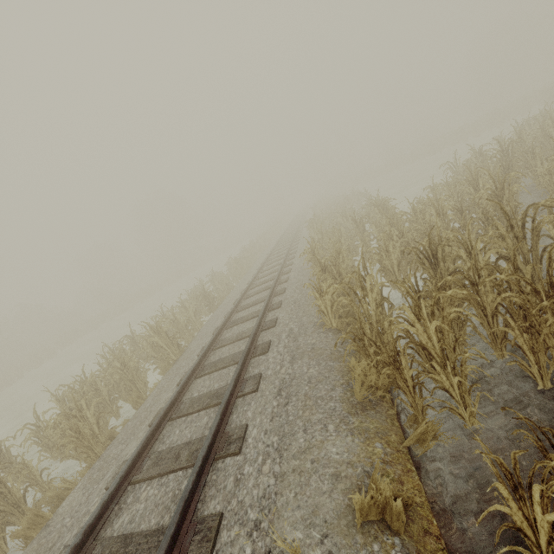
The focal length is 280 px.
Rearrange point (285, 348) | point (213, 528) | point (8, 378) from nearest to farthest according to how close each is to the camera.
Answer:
point (213, 528), point (285, 348), point (8, 378)

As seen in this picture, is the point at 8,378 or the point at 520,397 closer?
the point at 520,397

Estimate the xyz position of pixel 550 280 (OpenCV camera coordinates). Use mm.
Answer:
(2863, 41, 2904)

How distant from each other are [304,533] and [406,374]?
6.70ft

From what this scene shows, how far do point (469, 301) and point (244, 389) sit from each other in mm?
3905

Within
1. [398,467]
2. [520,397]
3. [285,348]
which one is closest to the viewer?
[398,467]

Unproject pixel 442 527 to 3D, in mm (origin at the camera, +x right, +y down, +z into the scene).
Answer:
(1612, 2437, 2693)

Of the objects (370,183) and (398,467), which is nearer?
(398,467)

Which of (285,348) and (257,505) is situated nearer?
(257,505)

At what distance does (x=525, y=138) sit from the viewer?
33.9ft

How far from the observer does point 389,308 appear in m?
5.75

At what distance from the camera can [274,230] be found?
3462 centimetres

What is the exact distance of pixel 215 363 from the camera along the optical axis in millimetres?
6719

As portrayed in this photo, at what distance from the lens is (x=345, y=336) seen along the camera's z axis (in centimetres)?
419

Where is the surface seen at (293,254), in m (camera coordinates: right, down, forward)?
(0.88, -1.21, 15.23)

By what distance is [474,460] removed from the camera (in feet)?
10.2

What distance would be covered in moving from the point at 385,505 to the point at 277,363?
313cm

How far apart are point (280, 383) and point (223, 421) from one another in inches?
44.5

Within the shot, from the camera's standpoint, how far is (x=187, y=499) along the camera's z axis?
3252mm

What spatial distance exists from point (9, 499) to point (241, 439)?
5177 millimetres

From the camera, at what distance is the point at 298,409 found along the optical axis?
428 centimetres

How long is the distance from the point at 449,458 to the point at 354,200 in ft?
75.0
